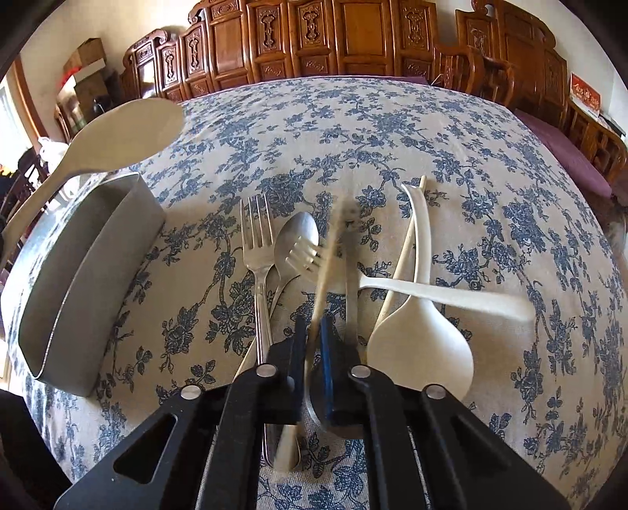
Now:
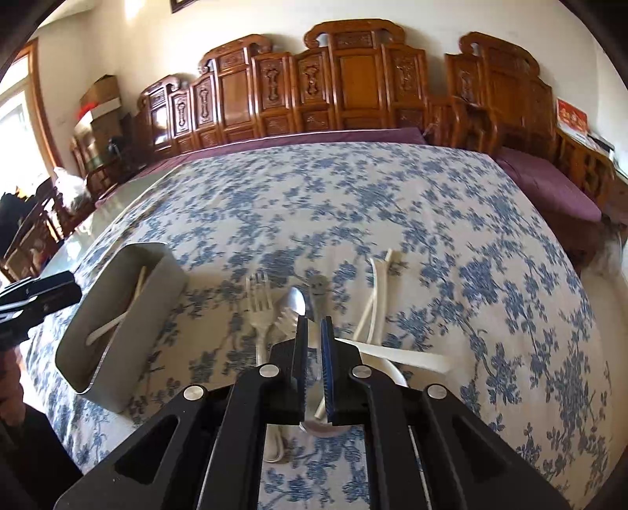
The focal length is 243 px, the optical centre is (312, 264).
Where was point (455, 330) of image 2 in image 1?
[511, 278]
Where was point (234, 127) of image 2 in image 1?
[226, 74]
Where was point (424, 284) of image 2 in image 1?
[469, 219]
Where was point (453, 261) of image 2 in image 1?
[495, 198]
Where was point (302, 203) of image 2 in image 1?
[308, 127]
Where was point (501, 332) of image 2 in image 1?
[554, 287]
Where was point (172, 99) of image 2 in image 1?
[160, 52]
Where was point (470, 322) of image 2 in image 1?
[524, 271]
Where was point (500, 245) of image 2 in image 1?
[537, 191]
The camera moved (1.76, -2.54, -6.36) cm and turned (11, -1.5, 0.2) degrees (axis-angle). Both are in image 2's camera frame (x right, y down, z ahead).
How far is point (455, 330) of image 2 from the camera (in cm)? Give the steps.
Same point in image 1: (511, 278)
Lens distortion: too large to triangulate
Depth by eye: about 18.6 cm
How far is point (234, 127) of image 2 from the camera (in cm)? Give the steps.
Same point in image 1: (226, 74)
Lens distortion: too large to triangulate
Depth by eye: about 122.7 cm
